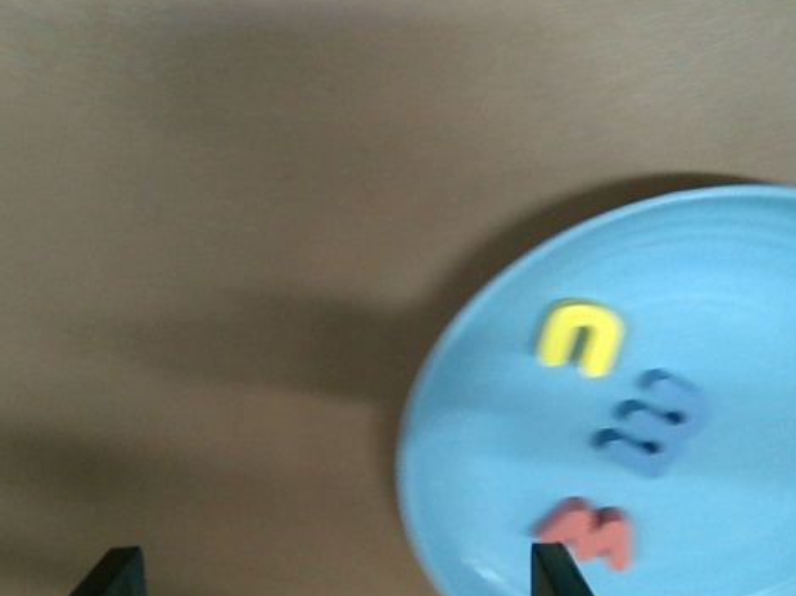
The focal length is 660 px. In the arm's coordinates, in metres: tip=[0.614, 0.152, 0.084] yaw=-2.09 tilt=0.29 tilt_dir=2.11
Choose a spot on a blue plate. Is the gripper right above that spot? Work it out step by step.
Blue plate: pixel (786, 295)
Where the gripper would land: (385, 392)
Offset right in the picture ≈ 0.131 m
Offset up in the picture ≈ 0.045 m
Picture right, in the arm's axes = (cos(yaw), sin(yaw)) = (cos(-2.09), sin(-2.09)) = (-0.496, -0.868)
Picture up, in the arm's axes = (-sin(yaw), cos(yaw)) = (0.868, -0.496)
Move = offset right × picture right + offset up × picture up = 0.131 × (-0.496, -0.868) + 0.045 × (0.868, -0.496) = (-0.026, -0.136) m
New position = tip + move = (0.614, 0.152) + (-0.026, -0.136) = (0.588, 0.016) m
Length of the move = √((-0.026)² + (-0.136)²) = 0.138 m
Lined up (within 0.02 m)? 0.138 ≥ 0.02, so no
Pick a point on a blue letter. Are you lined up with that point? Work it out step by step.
Blue letter: pixel (651, 422)
Where the gripper would land: (385, 392)
Offset right in the picture ≈ 0.094 m
Offset up in the picture ≈ -0.001 m
Picture right, in the arm's axes = (cos(yaw), sin(yaw)) = (cos(-2.09), sin(-2.09)) = (-0.496, -0.868)
Picture up, in the arm's axes = (-sin(yaw), cos(yaw)) = (0.868, -0.496)
Move = offset right × picture right + offset up × picture up = 0.094 × (-0.496, -0.868) + (-0.001) × (0.868, -0.496) = (-0.047, -0.081) m
New position = tip + move = (0.614, 0.152) + (-0.047, -0.081) = (0.567, 0.071) m
Length of the move = √((-0.047)² + (-0.081)²) = 0.094 m
Lined up (within 0.02 m)? 0.094 ≥ 0.02, so no
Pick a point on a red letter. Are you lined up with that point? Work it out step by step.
Red letter: pixel (590, 530)
Where the gripper would land: (385, 392)
Offset right in the picture ≈ 0.078 m
Offset up in the picture ≈ -0.048 m
Picture right, in the arm's axes = (cos(yaw), sin(yaw)) = (cos(-2.09), sin(-2.09)) = (-0.496, -0.868)
Picture up, in the arm's axes = (-sin(yaw), cos(yaw)) = (0.868, -0.496)
Move = offset right × picture right + offset up × picture up = 0.078 × (-0.496, -0.868) + (-0.048) × (0.868, -0.496) = (-0.080, -0.044) m
New position = tip + move = (0.614, 0.152) + (-0.080, -0.044) = (0.534, 0.108) m
Length of the move = √((-0.080)² + (-0.044)²) = 0.091 m
Lined up (within 0.02 m)? 0.091 ≥ 0.02, so no
